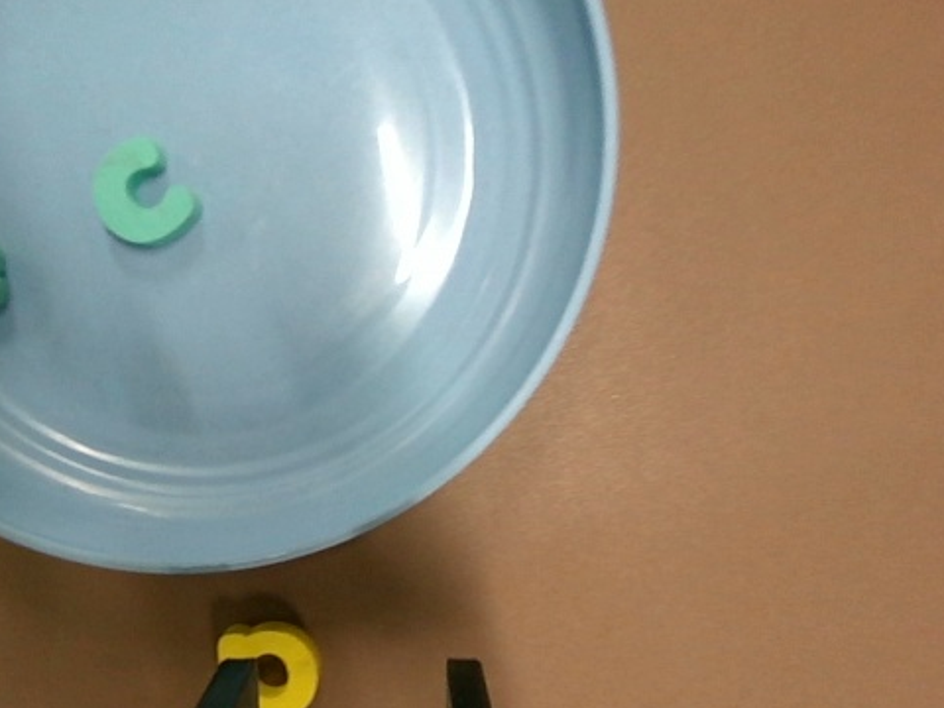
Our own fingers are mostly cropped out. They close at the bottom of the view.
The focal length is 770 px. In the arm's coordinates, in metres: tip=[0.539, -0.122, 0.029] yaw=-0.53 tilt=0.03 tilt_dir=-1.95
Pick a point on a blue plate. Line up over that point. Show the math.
Blue plate: pixel (380, 109)
Going straight down, the gripper lands at: (358, 629)
Gap right in the image ~ 0.010 m
Gap up in the image ~ 0.133 m
Image right, in the arm's axes = (cos(yaw), sin(yaw)) = (cos(-0.53), sin(-0.53)) = (0.863, -0.506)
Image up, in the arm's axes = (-sin(yaw), cos(yaw)) = (0.506, 0.863)
Move = gap right * image right + gap up * image up = 0.010 * (0.863, -0.506) + 0.133 * (0.506, 0.863) = (0.076, 0.110) m
New position = tip + move = (0.539, -0.122) + (0.076, 0.110) = (0.615, -0.012) m
Length of the move = sqrt(0.076**2 + 0.110**2) = 0.134 m
Lined up to begin with (within 0.02 m)? 0.134 >= 0.02, so no
